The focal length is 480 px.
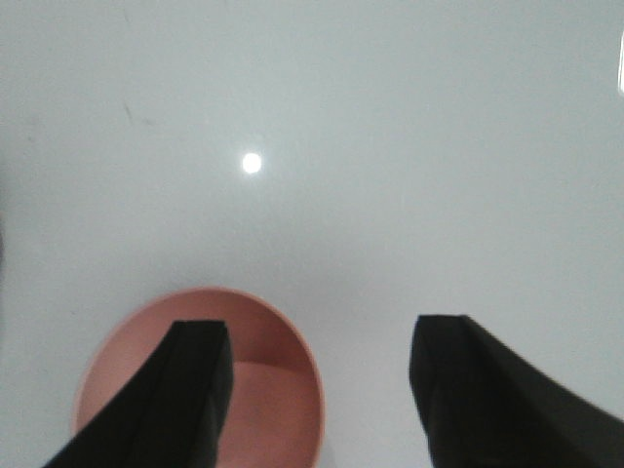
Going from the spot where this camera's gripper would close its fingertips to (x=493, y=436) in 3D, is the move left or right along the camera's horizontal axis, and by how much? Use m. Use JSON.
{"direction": "right", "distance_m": 0.030}

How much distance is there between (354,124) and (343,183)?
0.056 m

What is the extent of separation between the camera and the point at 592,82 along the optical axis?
413 mm

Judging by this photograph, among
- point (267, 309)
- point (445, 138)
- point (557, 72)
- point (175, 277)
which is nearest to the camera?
point (267, 309)

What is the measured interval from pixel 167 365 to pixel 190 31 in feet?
1.293

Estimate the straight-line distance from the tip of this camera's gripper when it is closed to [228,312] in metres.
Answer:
0.180

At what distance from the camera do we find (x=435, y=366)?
0.350 ft

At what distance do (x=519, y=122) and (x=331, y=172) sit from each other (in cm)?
16.2

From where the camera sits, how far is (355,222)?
0.358m

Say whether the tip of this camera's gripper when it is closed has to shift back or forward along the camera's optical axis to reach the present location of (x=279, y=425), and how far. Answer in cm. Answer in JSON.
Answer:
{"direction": "forward", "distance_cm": 17.3}

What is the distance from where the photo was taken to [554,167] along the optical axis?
0.382 meters

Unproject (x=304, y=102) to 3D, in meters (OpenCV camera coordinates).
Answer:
(-0.004, -0.100, 0.401)

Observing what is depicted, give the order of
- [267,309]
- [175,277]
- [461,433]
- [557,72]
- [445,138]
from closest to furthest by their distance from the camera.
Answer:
[461,433] → [267,309] → [175,277] → [445,138] → [557,72]

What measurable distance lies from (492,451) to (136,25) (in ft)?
1.454

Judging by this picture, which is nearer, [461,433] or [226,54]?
[461,433]

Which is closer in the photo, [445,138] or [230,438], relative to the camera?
[230,438]

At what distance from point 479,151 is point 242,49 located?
0.219 metres

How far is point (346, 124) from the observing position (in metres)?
0.394

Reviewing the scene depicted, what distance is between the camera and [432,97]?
0.405 metres

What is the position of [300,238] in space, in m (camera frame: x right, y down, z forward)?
(-0.006, 0.011, 0.349)

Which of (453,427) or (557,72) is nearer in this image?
(453,427)

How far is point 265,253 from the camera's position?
1.120 ft

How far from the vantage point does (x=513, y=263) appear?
1.152 feet

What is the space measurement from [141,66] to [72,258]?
0.573 feet

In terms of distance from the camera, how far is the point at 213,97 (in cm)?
40.1

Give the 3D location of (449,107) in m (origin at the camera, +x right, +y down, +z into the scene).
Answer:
(0.117, -0.096, 0.402)

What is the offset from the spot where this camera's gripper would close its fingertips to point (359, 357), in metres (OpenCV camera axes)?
(0.031, 0.058, 0.205)
